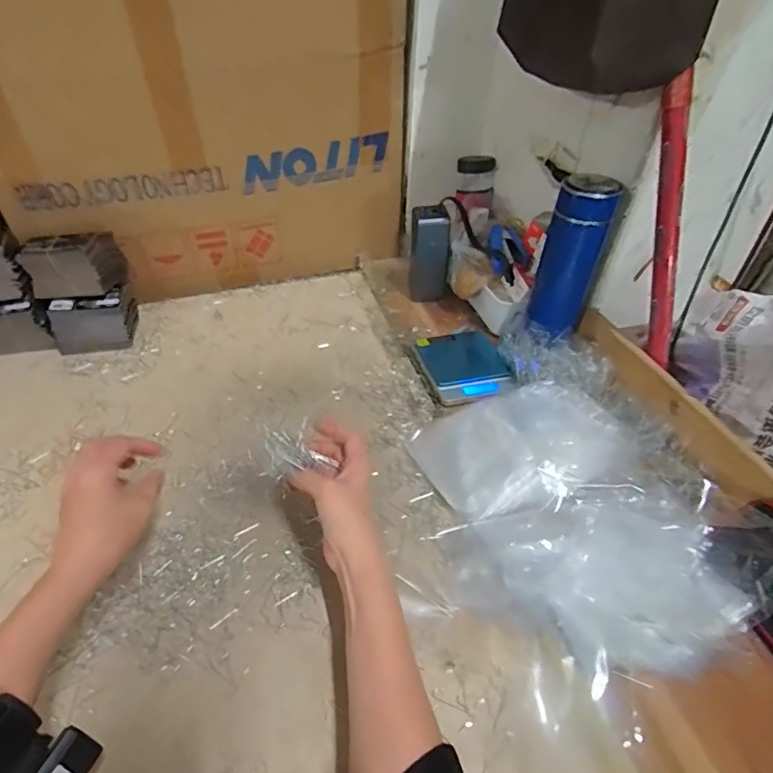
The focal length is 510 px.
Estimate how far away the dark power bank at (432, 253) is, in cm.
76.4
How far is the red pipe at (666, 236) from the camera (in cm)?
51.7
